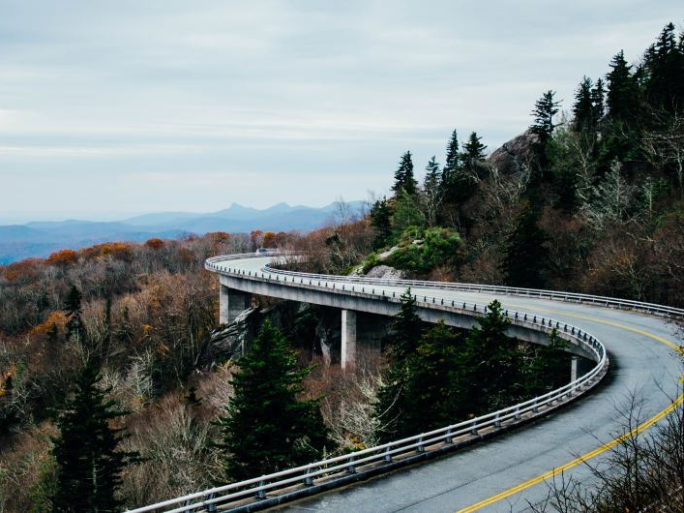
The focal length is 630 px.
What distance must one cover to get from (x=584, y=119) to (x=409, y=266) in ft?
94.3

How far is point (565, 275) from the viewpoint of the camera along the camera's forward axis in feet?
198

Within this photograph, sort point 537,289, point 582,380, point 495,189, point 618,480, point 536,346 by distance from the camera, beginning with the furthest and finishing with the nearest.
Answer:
point 495,189
point 537,289
point 536,346
point 582,380
point 618,480

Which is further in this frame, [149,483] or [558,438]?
[149,483]

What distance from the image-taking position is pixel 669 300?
49.1 meters

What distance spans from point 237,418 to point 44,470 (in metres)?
22.0

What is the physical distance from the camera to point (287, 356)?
84.7 feet

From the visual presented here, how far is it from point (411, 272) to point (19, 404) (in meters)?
43.8

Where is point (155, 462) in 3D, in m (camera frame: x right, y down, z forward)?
(-11.73, 12.92, 39.45)

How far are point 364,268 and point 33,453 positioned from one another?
4047 cm

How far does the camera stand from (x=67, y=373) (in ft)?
233

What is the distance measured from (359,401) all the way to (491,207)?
1565 inches

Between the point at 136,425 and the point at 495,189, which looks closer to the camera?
the point at 136,425

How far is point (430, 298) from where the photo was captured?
165 ft

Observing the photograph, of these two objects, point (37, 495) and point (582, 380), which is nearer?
point (582, 380)

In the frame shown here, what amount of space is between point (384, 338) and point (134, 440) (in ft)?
88.0

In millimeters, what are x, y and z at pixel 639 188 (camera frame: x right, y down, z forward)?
(29703, -6794, 62000)

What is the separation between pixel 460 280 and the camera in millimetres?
68041

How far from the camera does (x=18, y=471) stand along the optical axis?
4851 centimetres

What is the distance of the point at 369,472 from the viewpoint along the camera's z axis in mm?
17601

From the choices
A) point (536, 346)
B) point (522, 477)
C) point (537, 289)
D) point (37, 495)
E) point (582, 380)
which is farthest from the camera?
point (537, 289)

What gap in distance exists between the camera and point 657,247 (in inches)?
1797

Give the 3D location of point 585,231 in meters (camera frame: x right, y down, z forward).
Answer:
(24.08, -2.43, 61.50)
